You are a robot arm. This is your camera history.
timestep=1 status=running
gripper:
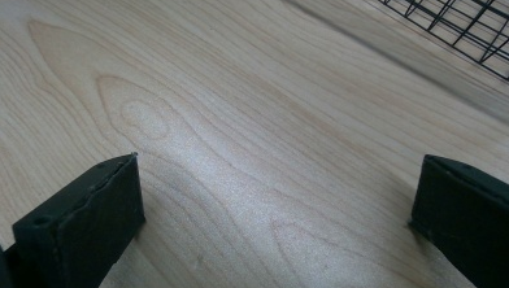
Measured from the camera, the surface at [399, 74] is 12 cm away.
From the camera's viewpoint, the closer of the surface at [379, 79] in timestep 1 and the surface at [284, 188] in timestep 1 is the surface at [284, 188] in timestep 1.
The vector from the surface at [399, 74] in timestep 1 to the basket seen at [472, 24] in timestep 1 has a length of 4 cm.
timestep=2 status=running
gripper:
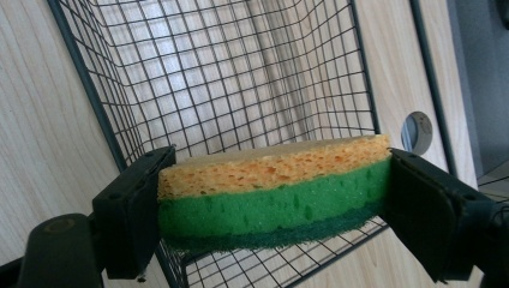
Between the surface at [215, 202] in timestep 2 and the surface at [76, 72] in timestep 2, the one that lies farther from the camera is the surface at [76, 72] in timestep 2.
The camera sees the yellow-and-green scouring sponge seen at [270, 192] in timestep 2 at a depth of 7 cm.
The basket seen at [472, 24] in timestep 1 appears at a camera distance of 13 cm.
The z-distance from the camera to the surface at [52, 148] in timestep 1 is 11 cm.
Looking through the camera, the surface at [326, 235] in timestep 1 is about 9 cm away.
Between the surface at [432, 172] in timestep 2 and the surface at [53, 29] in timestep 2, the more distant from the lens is the surface at [53, 29] in timestep 2.
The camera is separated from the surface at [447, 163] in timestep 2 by 30 cm.
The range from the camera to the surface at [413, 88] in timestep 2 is 28 cm.
